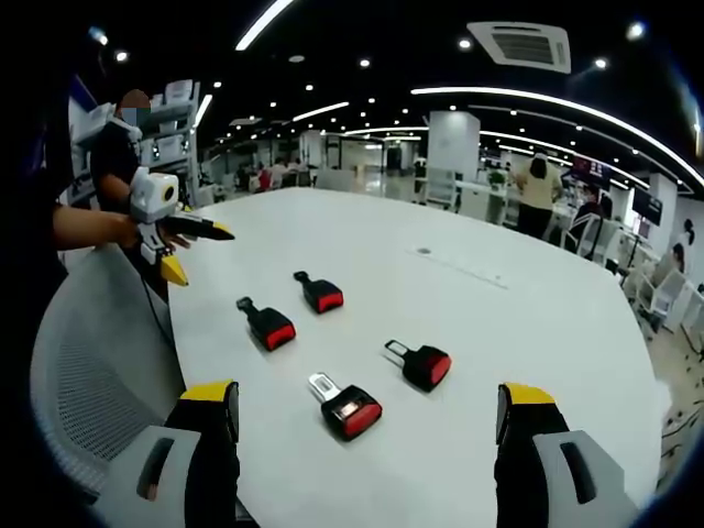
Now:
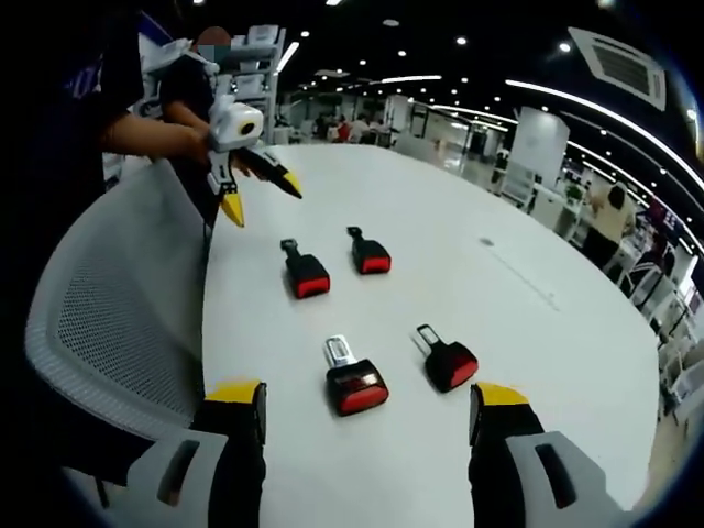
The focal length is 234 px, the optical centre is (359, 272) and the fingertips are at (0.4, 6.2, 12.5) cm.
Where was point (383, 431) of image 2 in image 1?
[388, 443]
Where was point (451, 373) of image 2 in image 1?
[429, 373]
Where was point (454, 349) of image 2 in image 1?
[424, 352]
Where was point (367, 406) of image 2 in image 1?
[367, 424]
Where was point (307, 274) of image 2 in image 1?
[271, 326]
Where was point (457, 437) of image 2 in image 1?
[454, 429]
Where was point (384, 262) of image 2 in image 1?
[337, 296]
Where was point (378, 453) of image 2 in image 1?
[394, 461]
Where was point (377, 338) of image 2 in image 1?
[353, 364]
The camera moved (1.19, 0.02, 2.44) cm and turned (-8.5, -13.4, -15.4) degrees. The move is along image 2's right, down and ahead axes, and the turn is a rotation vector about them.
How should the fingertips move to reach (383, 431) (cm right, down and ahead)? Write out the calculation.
Same point in image 1: (388, 443)
Lens distortion: too large to triangulate
Depth ≈ 18.6 cm
Right of the camera ≈ 2.3 cm
Down from the camera ≈ 15.3 cm
Offset = (right, down, depth) − fingertips = (2.3, 15.3, 18.6) − (0.4, 6.2, 12.5) = (1.9, 9.1, 6.1) cm
Would the fingertips close on that exact spot? no
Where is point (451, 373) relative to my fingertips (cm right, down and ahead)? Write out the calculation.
Same point in image 1: (429, 373)
Lens distortion: too large to triangulate
Depth ≈ 21.2 cm
Right of the camera ≈ 9.5 cm
Down from the camera ≈ 10.4 cm
Offset = (right, down, depth) − fingertips = (9.5, 10.4, 21.2) − (0.4, 6.2, 12.5) = (9.1, 4.2, 8.7) cm
Would the fingertips close on that exact spot? no
